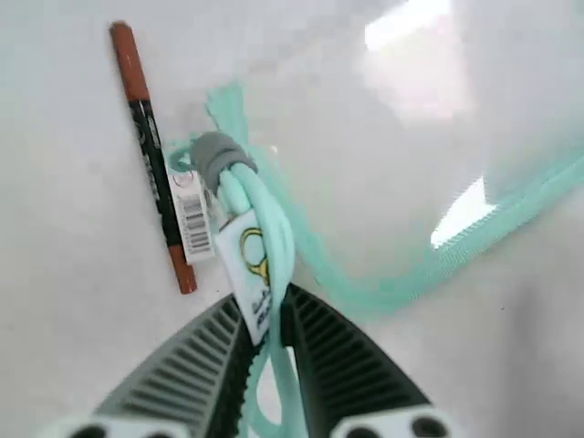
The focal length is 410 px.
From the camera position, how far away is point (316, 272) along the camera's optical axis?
0.737 feet

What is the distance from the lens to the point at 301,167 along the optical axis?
22.0cm

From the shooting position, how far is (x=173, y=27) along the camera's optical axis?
0.710ft

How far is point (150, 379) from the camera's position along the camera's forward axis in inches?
3.53

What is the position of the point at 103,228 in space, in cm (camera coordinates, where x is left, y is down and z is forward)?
(10.6, 0.4, 23.2)

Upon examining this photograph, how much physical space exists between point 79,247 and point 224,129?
0.350 feet

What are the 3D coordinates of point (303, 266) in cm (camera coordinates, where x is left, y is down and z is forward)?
(-0.6, 2.5, 22.4)

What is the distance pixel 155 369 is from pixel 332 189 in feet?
0.48

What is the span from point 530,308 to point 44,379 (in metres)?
0.28

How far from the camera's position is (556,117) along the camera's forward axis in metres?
0.21

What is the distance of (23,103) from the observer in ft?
0.75

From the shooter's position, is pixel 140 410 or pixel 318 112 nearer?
pixel 140 410

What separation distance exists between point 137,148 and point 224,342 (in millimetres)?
158

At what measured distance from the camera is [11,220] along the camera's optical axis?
23.6 centimetres

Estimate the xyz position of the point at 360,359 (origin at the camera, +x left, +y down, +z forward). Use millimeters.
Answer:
(-16, 32, 97)

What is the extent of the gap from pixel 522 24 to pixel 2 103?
0.28 metres

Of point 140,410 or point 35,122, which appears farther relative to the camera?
point 35,122

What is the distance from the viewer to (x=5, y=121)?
23.0 centimetres

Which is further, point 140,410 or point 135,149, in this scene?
point 135,149

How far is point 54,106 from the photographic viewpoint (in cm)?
22.6

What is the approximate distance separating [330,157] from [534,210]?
0.11 metres
